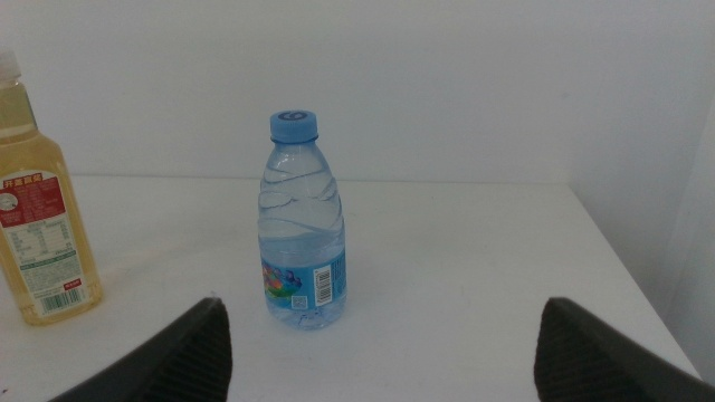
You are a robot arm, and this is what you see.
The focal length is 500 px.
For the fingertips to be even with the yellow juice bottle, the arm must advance 0.24 metres.
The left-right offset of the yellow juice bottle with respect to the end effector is 0.24 metres to the left.
